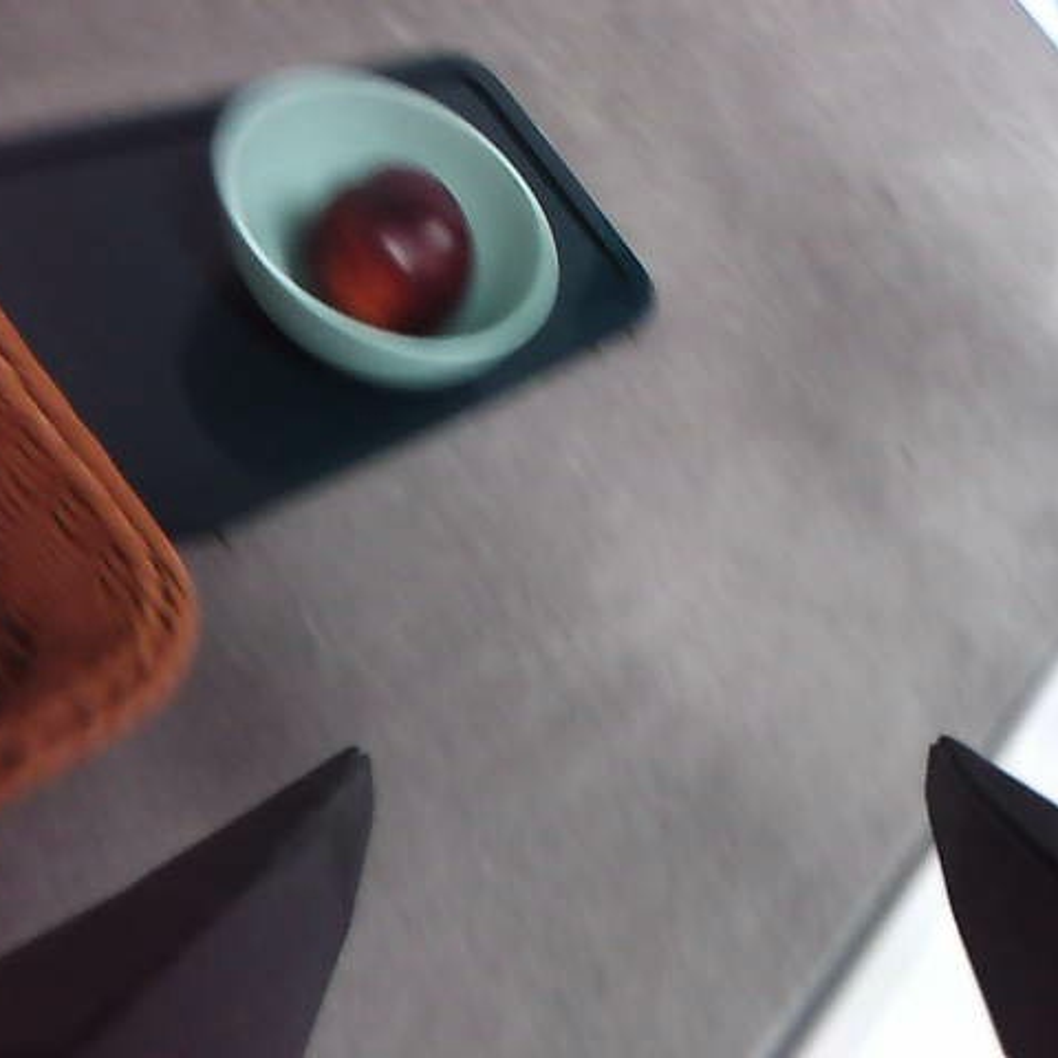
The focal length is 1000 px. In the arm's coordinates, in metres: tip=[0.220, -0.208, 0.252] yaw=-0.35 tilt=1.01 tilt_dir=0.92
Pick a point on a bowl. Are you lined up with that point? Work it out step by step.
Bowl: pixel (483, 307)
Where the gripper would land, going straight down: (328, 1021)
Error right in the image ≈ 0.010 m
Error up in the image ≈ 0.260 m
Image right, in the arm's axes = (cos(yaw), sin(yaw)) = (cos(-0.35), sin(-0.35)) = (0.939, -0.343)
Image up, in the arm's axes = (-sin(yaw), cos(yaw)) = (0.343, 0.939)
Move = error right × image right + error up × image up = 0.010 × (0.939, -0.343) + 0.260 × (0.343, 0.939) = (0.099, 0.241) m
Goal = tip + move = (0.220, -0.208) + (0.099, 0.241) = (0.319, 0.033) m
Distance to move = √(0.099² + 0.241²) = 0.261 m
Lined up (within 0.02 m)? 0.261 ≥ 0.02, so no
